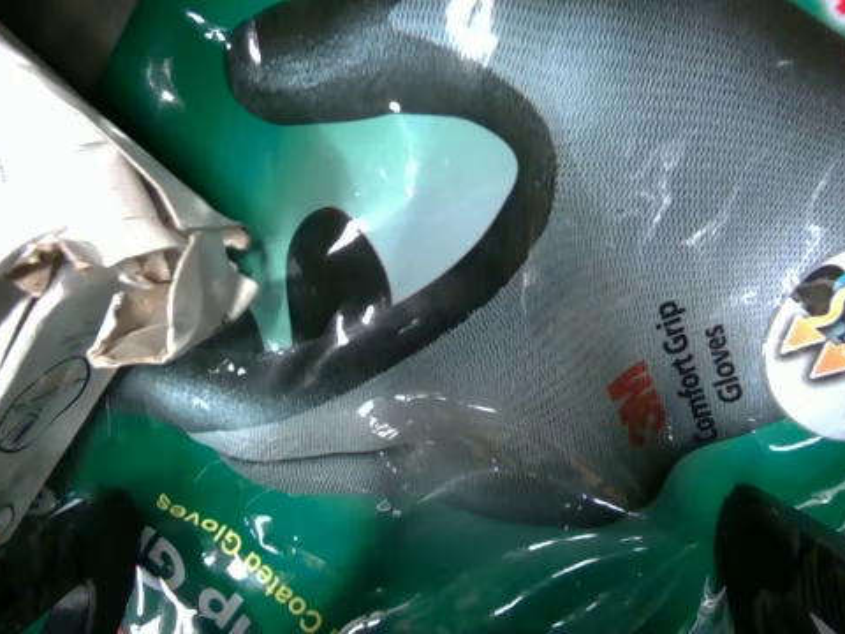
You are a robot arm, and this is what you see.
**Question:** If the end effector wanted to touch the white crumpled packet located at column 29, row 335, how should it shift along each of its own axes? I need it in inches. Tell me briefly.
**Answer:** Looks like 2.0 in left, 1.5 in up and 0.2 in back.

